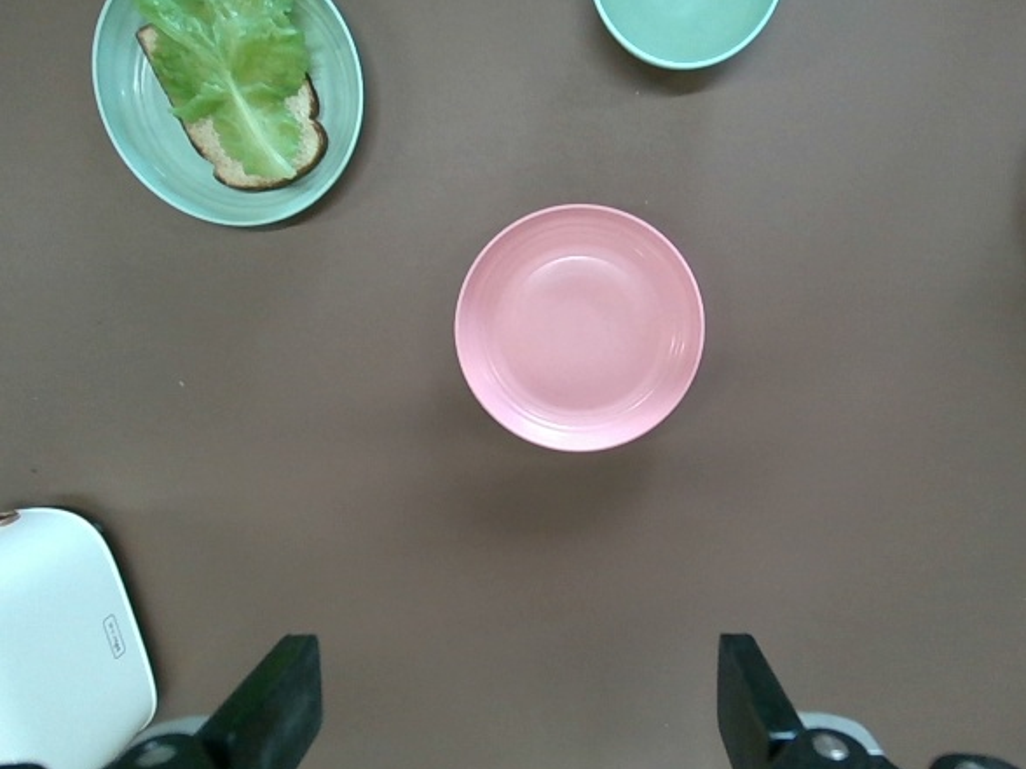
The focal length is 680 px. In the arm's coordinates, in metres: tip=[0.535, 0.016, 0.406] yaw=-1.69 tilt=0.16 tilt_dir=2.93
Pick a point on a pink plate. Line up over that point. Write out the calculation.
Pink plate: at (580, 326)
Going straight down, the gripper lands at: (557, 347)
Offset right in the picture ≈ 0.018 m
Offset up in the picture ≈ 0.017 m
Picture right, in the arm's axes = (cos(yaw), sin(yaw)) = (cos(-1.69), sin(-1.69)) = (-0.119, -0.993)
Picture up, in the arm's axes = (-sin(yaw), cos(yaw)) = (0.993, -0.119)
Move = offset right × picture right + offset up × picture up = 0.018 × (-0.119, -0.993) + 0.017 × (0.993, -0.119) = (0.015, -0.020) m
New position = tip + move = (0.535, 0.016) + (0.015, -0.020) = (0.550, -0.004) m
Length of the move = √(0.015² + (-0.020)²) = 0.025 m
Lined up before moving (within 0.02 m)? 0.025 ≥ 0.02, so no
